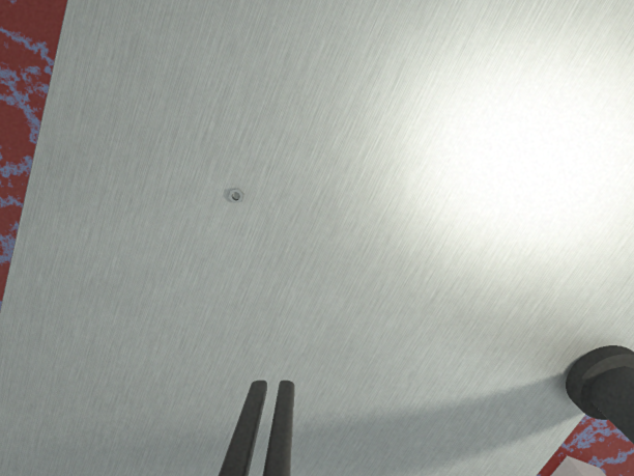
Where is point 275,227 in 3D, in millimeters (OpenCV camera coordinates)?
(-43, -11, 359)

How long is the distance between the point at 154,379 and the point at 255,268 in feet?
0.602

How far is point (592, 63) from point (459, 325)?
11.02 inches

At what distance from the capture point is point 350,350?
401mm

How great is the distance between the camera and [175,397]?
414 millimetres

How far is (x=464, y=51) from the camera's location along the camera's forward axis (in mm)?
317

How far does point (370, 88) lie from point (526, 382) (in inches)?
14.90

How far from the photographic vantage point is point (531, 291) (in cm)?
38.4

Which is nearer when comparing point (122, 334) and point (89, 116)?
point (89, 116)

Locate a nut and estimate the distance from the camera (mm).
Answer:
(233, 199), 343 mm

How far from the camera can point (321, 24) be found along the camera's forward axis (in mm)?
309

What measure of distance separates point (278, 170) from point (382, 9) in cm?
16.6

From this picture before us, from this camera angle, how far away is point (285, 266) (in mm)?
371

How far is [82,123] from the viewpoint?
328 millimetres

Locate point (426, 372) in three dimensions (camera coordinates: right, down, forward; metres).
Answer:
(0.128, 0.157, 0.411)

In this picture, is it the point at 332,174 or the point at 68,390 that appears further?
the point at 68,390

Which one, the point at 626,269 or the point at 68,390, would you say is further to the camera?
the point at 68,390

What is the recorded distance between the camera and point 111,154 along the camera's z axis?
33.6cm
